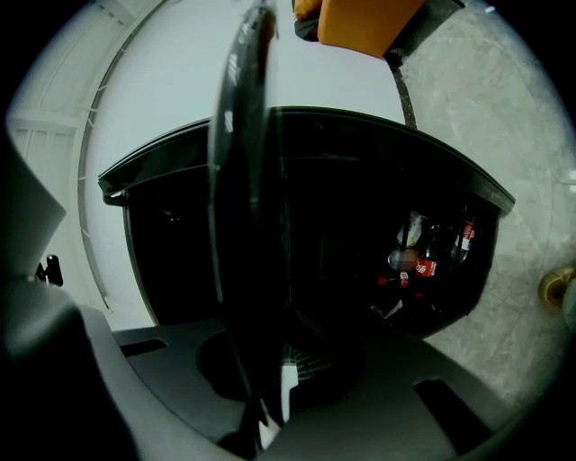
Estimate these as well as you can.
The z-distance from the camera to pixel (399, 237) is 39 centimetres.
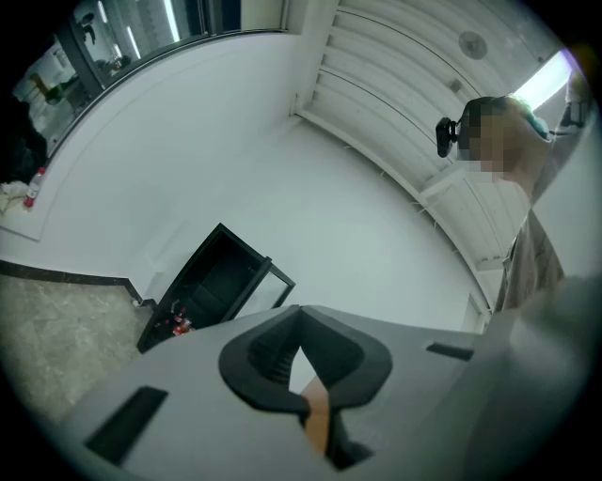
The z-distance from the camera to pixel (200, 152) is 89 centimetres.
